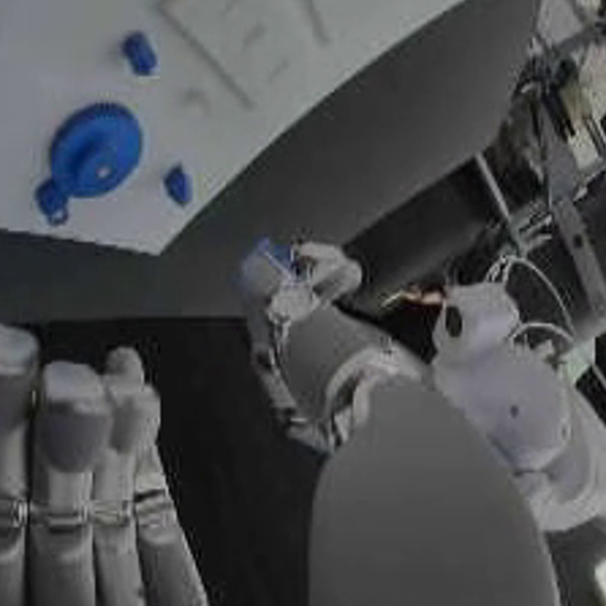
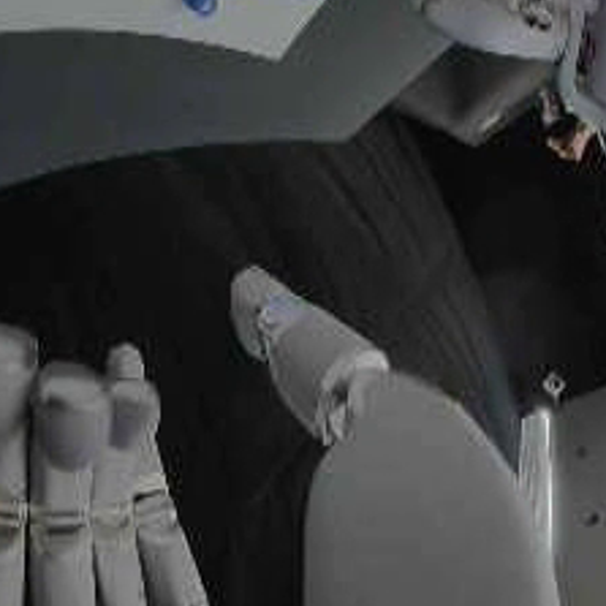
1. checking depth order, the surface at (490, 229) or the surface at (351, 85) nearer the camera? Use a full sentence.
Comparing the surface at (490, 229) with the surface at (351, 85), the nearer to the camera is the surface at (351, 85).
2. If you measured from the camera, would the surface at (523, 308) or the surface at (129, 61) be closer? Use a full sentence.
Of the two, the surface at (523, 308) and the surface at (129, 61), the one nearest the camera is the surface at (129, 61).
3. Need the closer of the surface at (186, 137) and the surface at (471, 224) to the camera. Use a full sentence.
In the depth comparison of the surface at (186, 137) and the surface at (471, 224), the closer one is the surface at (186, 137).
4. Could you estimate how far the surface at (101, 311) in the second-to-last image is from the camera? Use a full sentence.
The surface at (101, 311) in the second-to-last image appears at a camera distance of 41.6 centimetres.
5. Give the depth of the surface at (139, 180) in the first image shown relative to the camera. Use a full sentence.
The depth at the surface at (139, 180) in the first image shown is 26.9 centimetres.
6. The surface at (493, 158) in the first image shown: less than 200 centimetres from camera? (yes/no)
yes
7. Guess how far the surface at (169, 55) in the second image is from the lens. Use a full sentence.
Looking through the camera, the surface at (169, 55) in the second image is about 28.8 centimetres away.
